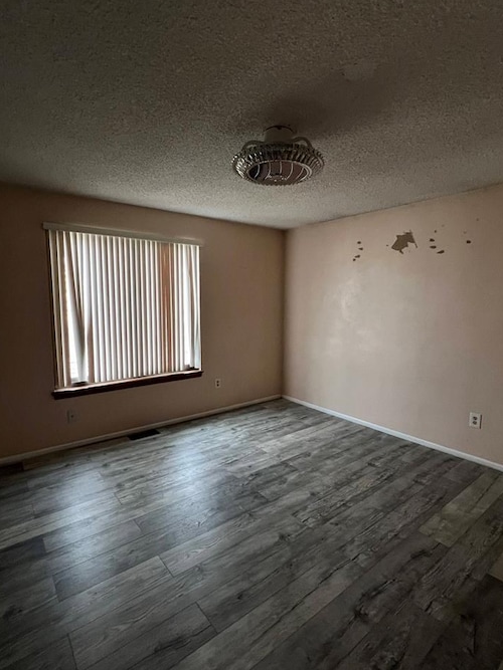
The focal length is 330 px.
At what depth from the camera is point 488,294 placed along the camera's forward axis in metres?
2.77

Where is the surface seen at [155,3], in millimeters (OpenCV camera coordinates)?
(-309, -1068, 1054)

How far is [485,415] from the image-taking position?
9.26 ft

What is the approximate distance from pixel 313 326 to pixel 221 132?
9.37ft

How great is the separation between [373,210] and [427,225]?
59 centimetres

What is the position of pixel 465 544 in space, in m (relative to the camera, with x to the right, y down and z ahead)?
(1.24, 1.22, 1.90)

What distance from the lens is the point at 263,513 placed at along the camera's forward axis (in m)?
2.17

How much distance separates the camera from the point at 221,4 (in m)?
1.06

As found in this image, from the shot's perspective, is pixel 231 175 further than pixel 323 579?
Yes

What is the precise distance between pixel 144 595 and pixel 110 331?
234cm

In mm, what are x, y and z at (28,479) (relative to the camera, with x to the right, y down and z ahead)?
(-1755, 1138, 2569)

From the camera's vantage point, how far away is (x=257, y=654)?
51.5 inches

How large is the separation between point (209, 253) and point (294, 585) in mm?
3256

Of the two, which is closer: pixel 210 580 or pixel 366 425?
pixel 210 580

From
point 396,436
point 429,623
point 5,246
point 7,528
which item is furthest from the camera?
point 396,436

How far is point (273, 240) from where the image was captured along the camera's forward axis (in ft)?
14.8

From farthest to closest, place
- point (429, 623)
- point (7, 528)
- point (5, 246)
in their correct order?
point (5, 246) → point (7, 528) → point (429, 623)

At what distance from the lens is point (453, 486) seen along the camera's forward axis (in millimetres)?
2496

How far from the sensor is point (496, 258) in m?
2.71

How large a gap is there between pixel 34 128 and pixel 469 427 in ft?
12.7

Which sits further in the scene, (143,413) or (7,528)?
(143,413)

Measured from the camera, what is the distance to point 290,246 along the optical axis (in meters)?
4.53

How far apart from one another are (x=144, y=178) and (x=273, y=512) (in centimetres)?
263
